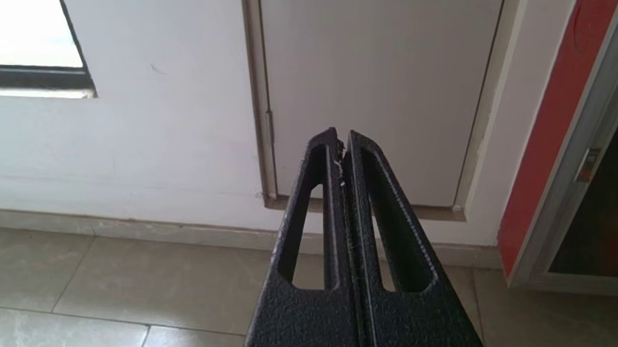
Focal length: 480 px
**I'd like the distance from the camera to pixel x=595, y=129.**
0.887 meters.

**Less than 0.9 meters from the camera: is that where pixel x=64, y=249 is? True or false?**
False.

